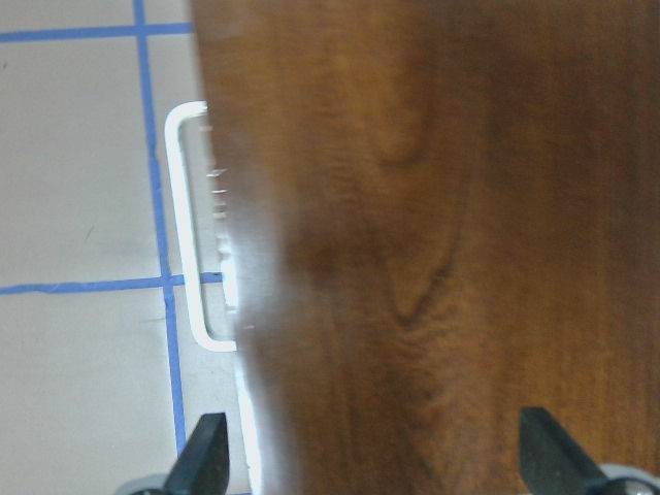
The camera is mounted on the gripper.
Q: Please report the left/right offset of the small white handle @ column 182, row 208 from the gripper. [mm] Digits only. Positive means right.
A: -158
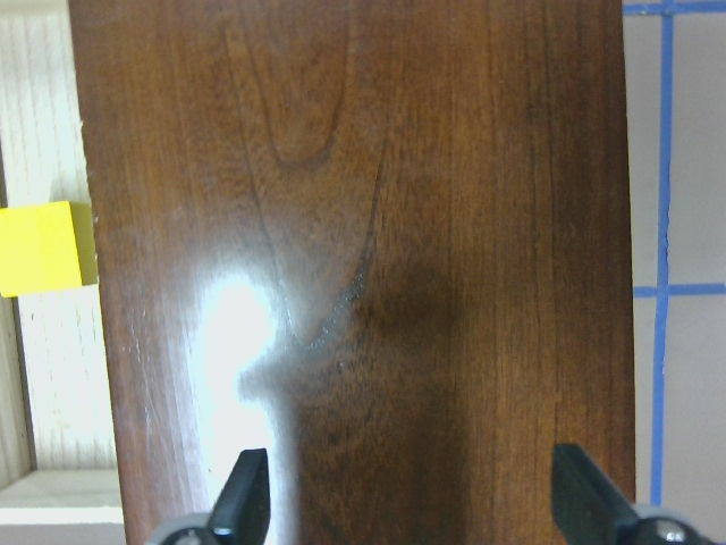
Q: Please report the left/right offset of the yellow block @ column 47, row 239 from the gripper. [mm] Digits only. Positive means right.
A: -193
